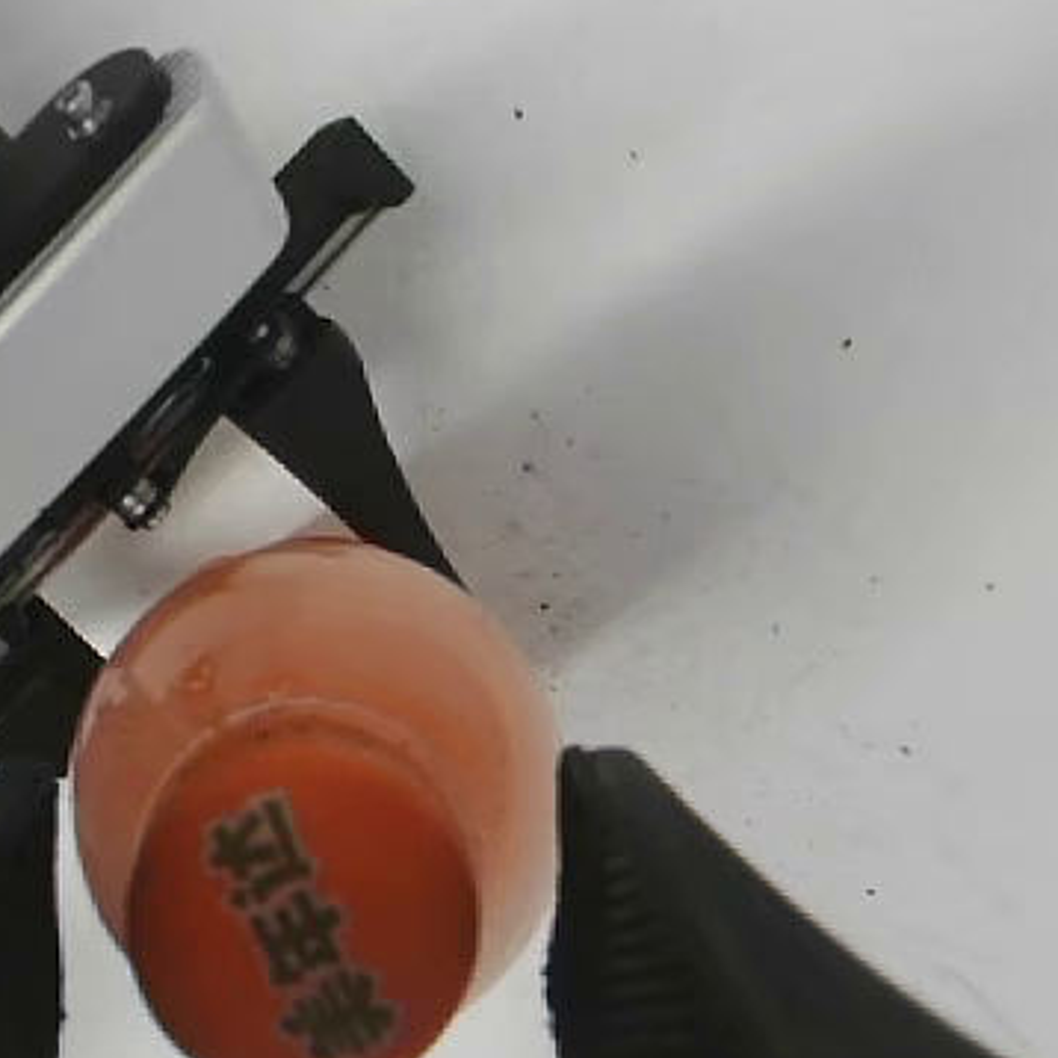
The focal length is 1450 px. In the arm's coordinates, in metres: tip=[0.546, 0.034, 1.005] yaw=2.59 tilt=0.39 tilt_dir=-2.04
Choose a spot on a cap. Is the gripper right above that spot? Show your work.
Cap: pixel (302, 914)
Going straight down, the gripper lands at: (308, 871)
Offset right in the picture ≈ 0.000 m
Offset up in the picture ≈ -0.002 m
Picture right, in the arm's axes = (cos(yaw), sin(yaw)) = (cos(2.59), sin(2.59)) = (-0.852, 0.524)
Picture up, in the arm's axes = (-sin(yaw), cos(yaw)) = (-0.524, -0.852)
Move = offset right * picture right + offset up * picture up = 0.000 * (-0.852, 0.524) + (-0.002) * (-0.524, -0.852) = (0.001, 0.002) m
Goal = tip + move = (0.546, 0.034) + (0.001, 0.002) = (0.547, 0.036) m
Length of the move = sqrt(0.001^2 + 0.002^2) = 0.002 m
Lined up (within 0.02 m)? 0.002 < 0.02, so yes
